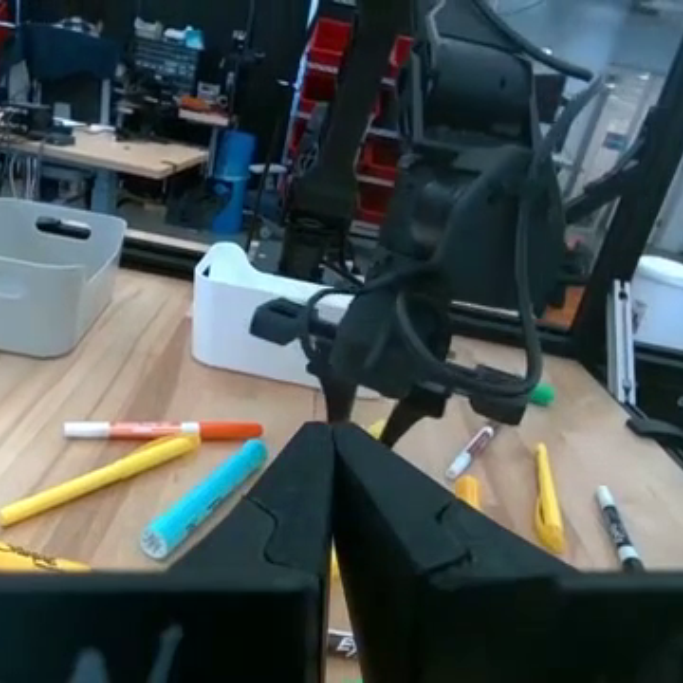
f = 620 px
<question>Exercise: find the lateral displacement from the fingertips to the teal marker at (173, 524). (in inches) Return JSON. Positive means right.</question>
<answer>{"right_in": -2.6}</answer>
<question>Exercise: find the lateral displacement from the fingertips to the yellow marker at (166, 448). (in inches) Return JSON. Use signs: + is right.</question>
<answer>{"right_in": -3.3}</answer>
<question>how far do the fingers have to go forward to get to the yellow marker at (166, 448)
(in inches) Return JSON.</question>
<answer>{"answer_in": 10.2}</answer>
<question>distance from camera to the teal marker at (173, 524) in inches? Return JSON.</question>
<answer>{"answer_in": 13.0}</answer>
